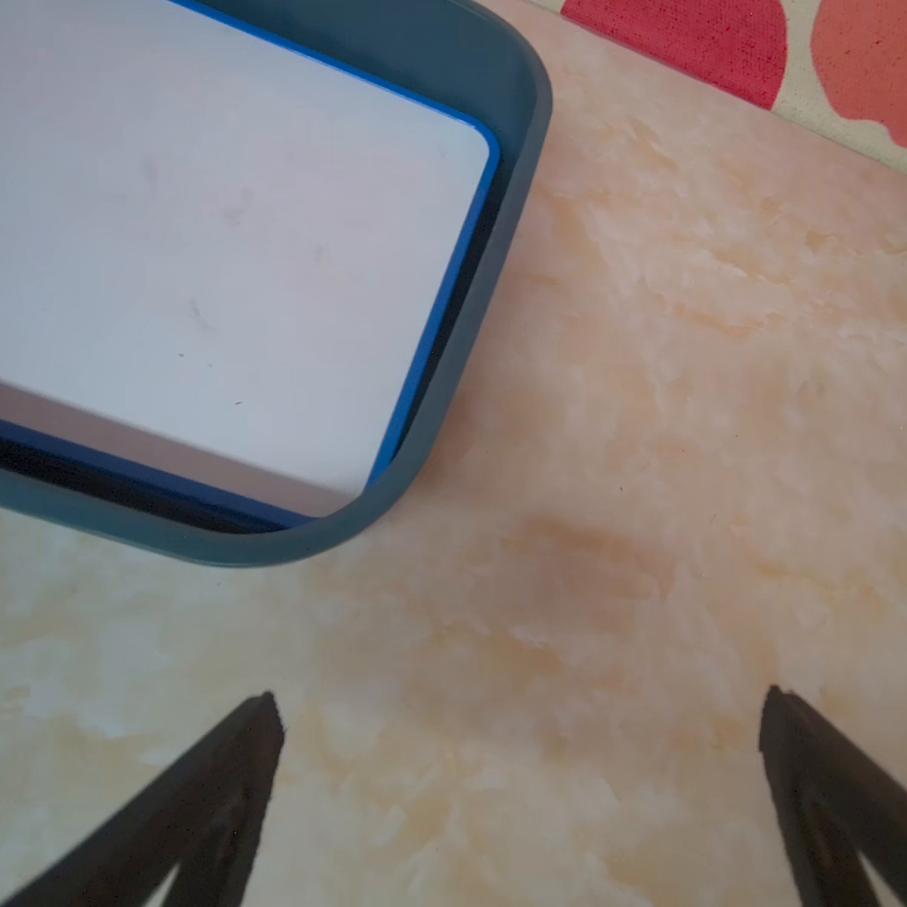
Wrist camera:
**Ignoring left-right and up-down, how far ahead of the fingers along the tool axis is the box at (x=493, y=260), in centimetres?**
About 13.2 cm.

